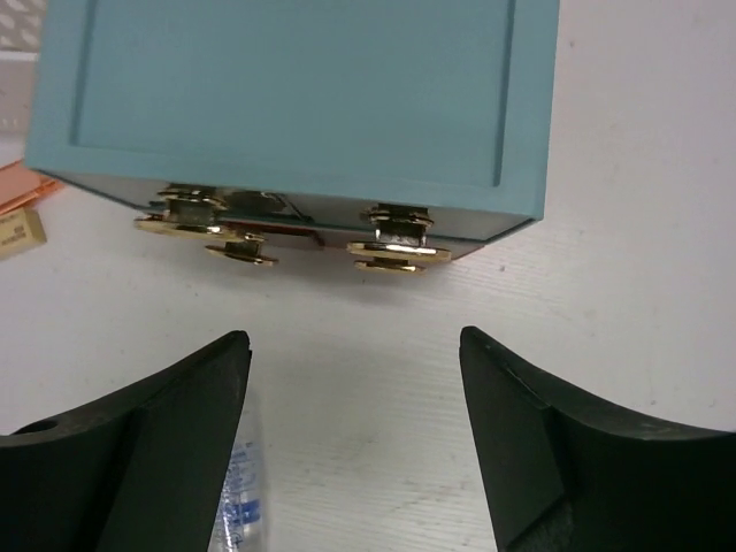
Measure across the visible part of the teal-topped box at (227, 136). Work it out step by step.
True span ≈ 16.1 cm
Edge pixels: (29, 136), (547, 136)
Apparent span = 547 - 29 = 518 px
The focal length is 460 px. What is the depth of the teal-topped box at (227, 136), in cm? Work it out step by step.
Distance from the camera = focal length × true span / apparent span = 460 × 16.1 / 518 = 14.3 cm
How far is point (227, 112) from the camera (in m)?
0.142
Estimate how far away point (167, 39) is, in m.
0.142
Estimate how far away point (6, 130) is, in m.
0.289
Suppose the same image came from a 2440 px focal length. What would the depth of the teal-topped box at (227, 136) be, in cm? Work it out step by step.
Distance from the camera = focal length × true span / apparent span = 2440 × 16.1 / 518 = 75.8 cm
